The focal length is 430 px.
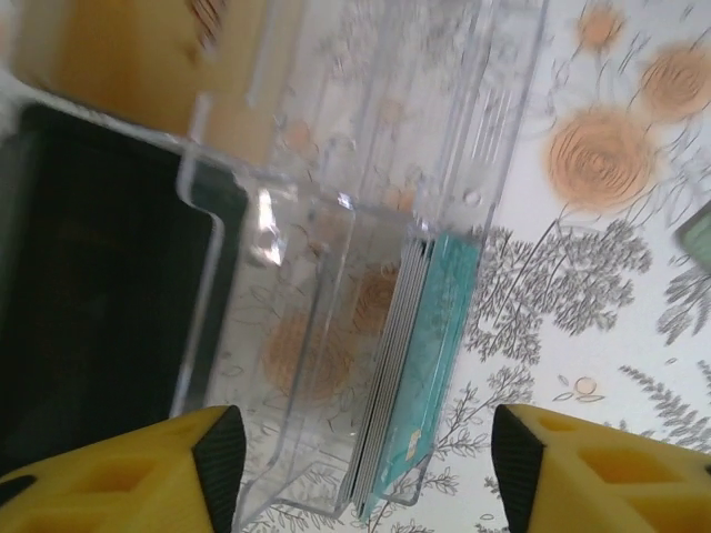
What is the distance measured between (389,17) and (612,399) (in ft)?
0.607

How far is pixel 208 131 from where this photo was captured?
10.7 cm

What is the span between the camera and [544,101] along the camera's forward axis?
0.579 ft

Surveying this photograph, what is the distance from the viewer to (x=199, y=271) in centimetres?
11.3

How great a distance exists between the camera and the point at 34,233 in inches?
3.21

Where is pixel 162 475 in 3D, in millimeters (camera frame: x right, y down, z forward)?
(-29, 31, 63)

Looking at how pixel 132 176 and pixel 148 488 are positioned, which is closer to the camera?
pixel 148 488

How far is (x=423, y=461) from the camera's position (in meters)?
0.183

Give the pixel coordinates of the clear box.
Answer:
[322, 289]

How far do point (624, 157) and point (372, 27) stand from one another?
0.390 ft

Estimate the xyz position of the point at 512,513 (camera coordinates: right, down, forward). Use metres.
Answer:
(0.030, 0.048, 0.083)

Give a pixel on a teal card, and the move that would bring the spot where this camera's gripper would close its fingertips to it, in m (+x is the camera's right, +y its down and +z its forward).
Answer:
(439, 355), offset (0.030, 0.000, 0.076)

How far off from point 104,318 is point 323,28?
0.158 meters

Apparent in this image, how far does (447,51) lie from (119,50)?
0.136 meters

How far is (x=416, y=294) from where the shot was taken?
0.129m

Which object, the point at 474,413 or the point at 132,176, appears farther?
the point at 474,413

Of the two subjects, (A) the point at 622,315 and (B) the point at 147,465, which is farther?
(A) the point at 622,315

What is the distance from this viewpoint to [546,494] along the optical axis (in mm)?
68

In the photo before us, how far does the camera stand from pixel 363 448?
0.131m
